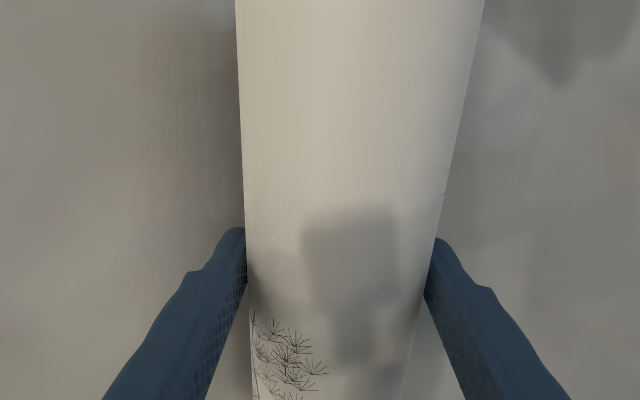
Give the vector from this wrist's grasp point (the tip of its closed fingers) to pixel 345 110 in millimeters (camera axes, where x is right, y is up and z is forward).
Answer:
(0, 43, -64)

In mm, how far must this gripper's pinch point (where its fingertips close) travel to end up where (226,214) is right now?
49

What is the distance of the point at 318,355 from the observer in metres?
0.122

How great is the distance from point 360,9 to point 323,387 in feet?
0.343

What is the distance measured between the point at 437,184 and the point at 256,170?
0.172ft

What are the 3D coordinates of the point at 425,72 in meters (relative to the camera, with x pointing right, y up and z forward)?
(0.026, 0.032, 0.104)

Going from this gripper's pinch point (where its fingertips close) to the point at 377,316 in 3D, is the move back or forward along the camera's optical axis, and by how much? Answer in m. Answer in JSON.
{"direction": "back", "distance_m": 0.046}

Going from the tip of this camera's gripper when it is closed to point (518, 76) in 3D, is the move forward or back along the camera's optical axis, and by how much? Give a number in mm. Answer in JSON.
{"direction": "forward", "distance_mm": 67}

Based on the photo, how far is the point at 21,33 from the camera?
0.145 m

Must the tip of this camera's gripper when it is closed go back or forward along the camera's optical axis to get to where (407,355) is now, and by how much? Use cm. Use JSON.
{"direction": "back", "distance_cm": 2.8}

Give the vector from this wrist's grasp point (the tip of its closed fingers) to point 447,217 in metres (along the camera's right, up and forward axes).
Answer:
(0.062, 0.011, 0.056)

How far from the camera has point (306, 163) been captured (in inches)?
4.27

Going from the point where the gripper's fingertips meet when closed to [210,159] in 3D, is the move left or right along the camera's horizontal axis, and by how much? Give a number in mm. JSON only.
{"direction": "left", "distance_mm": 52}

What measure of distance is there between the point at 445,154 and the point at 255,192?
5.6cm

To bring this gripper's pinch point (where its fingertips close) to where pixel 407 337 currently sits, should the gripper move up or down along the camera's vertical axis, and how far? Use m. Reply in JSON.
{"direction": "down", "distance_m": 0.023}

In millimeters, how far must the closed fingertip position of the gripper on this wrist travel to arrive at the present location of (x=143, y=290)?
79

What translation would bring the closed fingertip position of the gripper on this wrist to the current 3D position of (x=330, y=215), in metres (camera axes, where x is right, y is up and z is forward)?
(-0.003, 0.017, -0.057)

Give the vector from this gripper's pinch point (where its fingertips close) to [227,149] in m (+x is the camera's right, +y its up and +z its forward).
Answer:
(-0.045, 0.042, 0.009)

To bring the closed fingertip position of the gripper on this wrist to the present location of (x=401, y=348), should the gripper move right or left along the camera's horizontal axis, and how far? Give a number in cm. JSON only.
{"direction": "right", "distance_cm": 2.0}

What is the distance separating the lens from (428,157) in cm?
11.3
